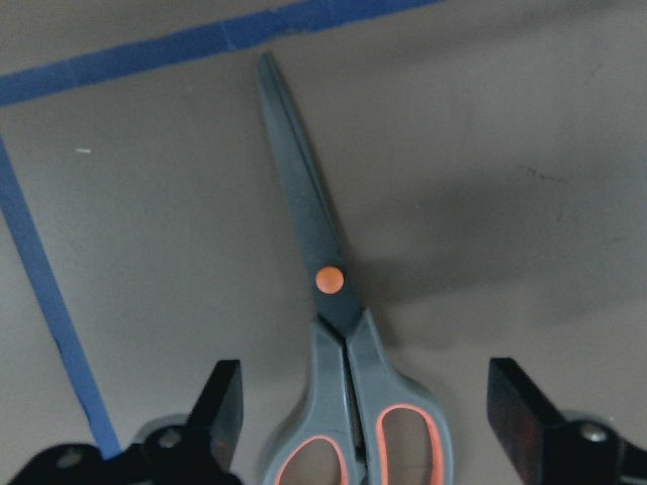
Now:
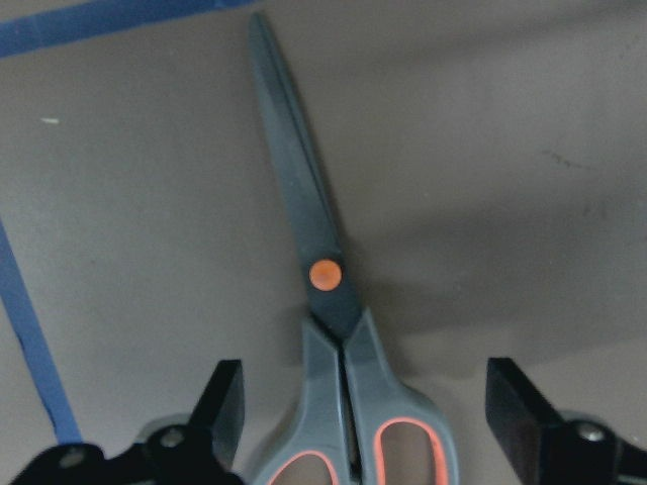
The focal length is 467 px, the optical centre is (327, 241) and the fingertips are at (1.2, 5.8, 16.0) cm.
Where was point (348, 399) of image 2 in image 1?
[352, 388]
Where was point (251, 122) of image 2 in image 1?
[260, 147]
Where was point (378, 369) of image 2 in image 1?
[378, 361]
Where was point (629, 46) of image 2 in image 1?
[591, 45]
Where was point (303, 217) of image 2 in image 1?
[309, 230]
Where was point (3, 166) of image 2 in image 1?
[43, 191]
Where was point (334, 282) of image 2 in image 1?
[337, 286]
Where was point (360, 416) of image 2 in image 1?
[363, 404]
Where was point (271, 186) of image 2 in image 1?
[279, 201]
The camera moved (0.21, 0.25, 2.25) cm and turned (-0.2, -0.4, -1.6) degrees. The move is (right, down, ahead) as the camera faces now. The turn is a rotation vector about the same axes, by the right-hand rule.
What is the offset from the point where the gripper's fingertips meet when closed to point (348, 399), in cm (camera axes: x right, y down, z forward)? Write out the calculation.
Same point in image 1: (352, 388)
Lens distortion: small
With the camera's turn undone = (352, 388) rotated by (0.2, 0.4, 1.6) degrees = (351, 387)
Disparity in y = 387 − 399 = -12 px
Pixels from centre = 387 − 241 = 146 px
Depth = (focal length × move down − pixels from centre × move ahead) ÷ disparity = (467 × 0.25 − 146 × 2.25) ÷ (-12) = (116.75 − 328.5) ÷ (-12) = -211.75 ÷ (-12) = 17.6 cm
Right of the camera = (x − centre x) × depth ÷ focal length = (348 − 327) × 17.6 ÷ 467 = 0.8 cm
Down from the camera = (y − centre y) × depth ÷ focal length = (399 − 241) × 17.6 ÷ 467 = 6.0 cm
From the fingertips = (right, down, depth) − fingertips = (0.8, 6.0, 17.6) − (1.2, 5.8, 16.0) = (-0.4, 0.2, 1.6) cm
Between the fingers? no
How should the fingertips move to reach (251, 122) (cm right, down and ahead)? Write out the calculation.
Same point in image 1: (260, 147)
Lens distortion: small
With the camera's turn undone = (260, 147) rotated by (0.2, 0.4, 1.6) degrees = (266, 144)
Disparity in y = 144 − 122 = 22 px
Pixels from centre = 144 − 241 = -97 px
Depth = (focal length × move down − pixels from centre × move ahead) ÷ disparity = (467 × 0.25 − (-97) × 2.25) ÷ 22 = (116.75 − (-218.25)) ÷ 22 = 335 ÷ 22 = 15.2 cm
Right of the camera = (x − centre x) × depth ÷ focal length = (251 − 327) × 15.2 ÷ 467 = -2.5 cm
Down from the camera = (y − centre y) × depth ÷ focal length = (122 − 241) × 15.2 ÷ 467 = -3.9 cm
From the fingertips = (right, down, depth) − fingertips = (-2.5, -3.9, 15.2) − (1.2, 5.8, 16.0) = (-3.7, -9.7, -0.8) cm
Between the fingers? no
